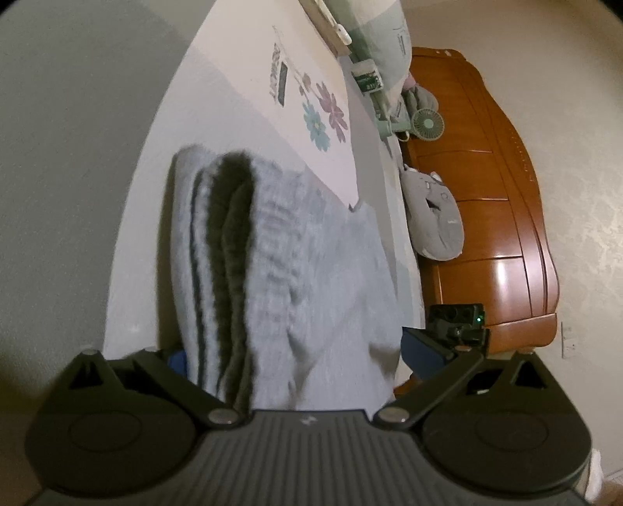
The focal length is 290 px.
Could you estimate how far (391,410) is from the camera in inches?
2.38

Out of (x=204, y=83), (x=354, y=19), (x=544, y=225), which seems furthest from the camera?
(x=544, y=225)

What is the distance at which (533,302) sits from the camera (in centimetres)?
89.8

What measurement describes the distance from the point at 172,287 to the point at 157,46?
0.486 ft

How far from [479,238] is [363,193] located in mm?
825

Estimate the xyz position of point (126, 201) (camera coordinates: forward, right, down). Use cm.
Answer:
(11.0, -8.1, -2.7)

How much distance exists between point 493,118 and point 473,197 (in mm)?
539

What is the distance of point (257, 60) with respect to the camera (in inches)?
9.08

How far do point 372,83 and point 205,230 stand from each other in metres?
0.716

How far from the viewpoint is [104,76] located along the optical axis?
0.094 metres

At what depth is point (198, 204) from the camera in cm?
13.1

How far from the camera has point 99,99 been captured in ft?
0.309

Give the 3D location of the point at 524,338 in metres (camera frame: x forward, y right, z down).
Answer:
(0.877, 0.855, 0.305)

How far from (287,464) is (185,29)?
0.243 metres

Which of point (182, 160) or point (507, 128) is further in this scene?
point (507, 128)

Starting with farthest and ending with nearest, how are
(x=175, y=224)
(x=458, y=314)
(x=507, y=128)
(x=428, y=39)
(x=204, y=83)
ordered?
(x=428, y=39) → (x=507, y=128) → (x=458, y=314) → (x=204, y=83) → (x=175, y=224)

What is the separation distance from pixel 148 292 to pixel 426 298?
1084 mm

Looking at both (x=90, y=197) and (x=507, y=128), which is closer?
(x=90, y=197)

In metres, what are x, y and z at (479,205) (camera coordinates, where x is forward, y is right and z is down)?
(1.064, 0.734, -0.240)

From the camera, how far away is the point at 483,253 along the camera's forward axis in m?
1.013

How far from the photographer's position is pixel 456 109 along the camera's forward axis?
1.215 meters

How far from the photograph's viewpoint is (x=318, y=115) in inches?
14.11

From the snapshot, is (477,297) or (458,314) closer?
(458,314)
